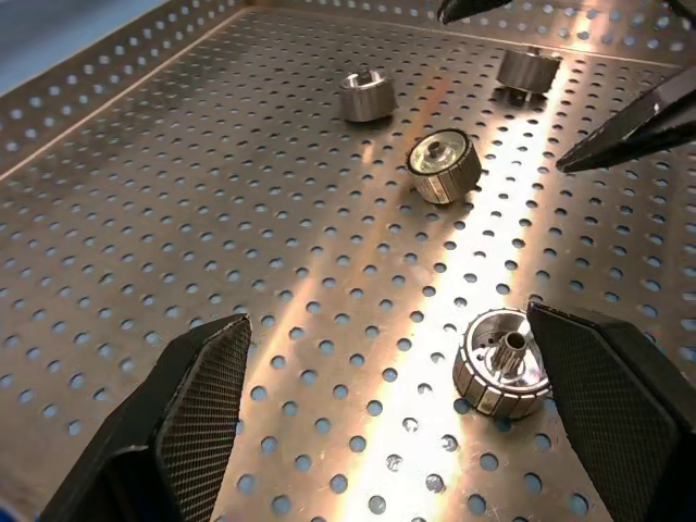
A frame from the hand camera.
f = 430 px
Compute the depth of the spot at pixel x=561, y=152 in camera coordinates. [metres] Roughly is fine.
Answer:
about 0.25 metres
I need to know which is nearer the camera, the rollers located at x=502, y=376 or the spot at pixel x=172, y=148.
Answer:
the rollers located at x=502, y=376
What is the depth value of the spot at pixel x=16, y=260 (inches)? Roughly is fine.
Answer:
about 8 inches
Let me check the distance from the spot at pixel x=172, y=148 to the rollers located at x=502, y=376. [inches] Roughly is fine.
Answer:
about 9 inches
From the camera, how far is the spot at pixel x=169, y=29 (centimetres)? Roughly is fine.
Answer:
about 34 centimetres
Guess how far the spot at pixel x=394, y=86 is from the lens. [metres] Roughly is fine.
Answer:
about 0.30 metres
